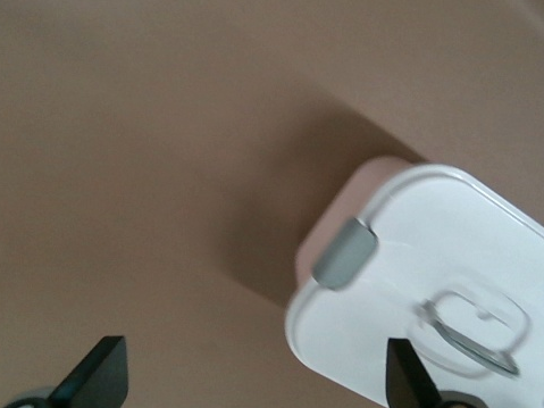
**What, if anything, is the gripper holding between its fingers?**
Nothing

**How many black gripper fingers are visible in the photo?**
Two black gripper fingers are visible.

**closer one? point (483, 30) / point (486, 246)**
Point (486, 246).

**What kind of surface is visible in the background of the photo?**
The background is a plain, smooth brown surface.

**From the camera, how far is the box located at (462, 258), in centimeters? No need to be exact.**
40 centimeters.

